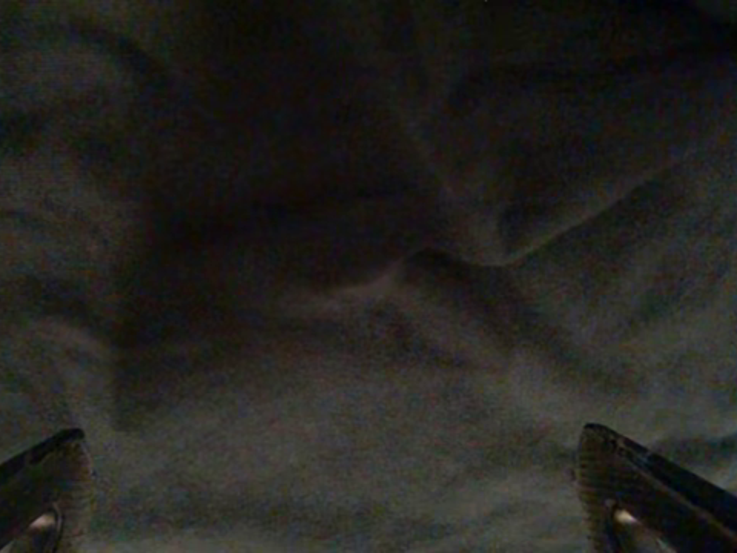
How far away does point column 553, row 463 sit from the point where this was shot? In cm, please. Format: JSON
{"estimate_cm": 13}
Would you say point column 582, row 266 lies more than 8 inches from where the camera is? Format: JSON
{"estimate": false}
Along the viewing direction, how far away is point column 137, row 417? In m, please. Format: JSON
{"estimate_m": 0.11}
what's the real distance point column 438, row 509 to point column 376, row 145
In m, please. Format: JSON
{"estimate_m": 0.09}
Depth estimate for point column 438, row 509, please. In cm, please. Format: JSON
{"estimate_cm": 13}
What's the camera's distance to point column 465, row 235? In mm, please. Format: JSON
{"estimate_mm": 112}
